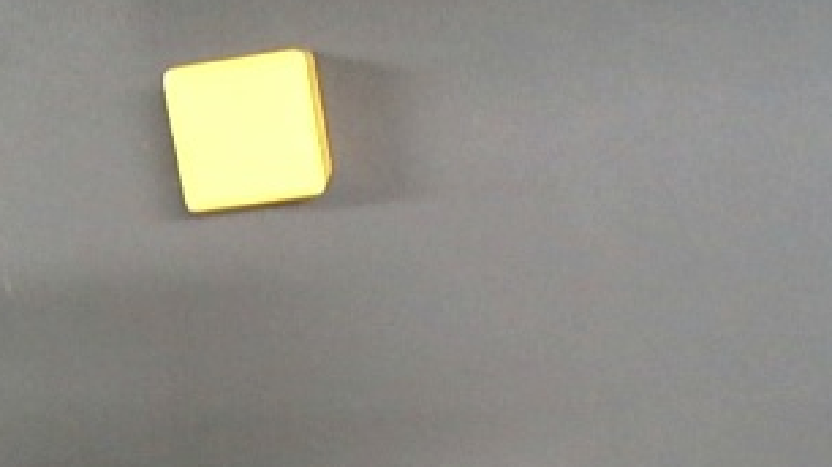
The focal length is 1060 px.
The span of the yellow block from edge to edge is 0.051 meters.
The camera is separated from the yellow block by 0.360 meters.
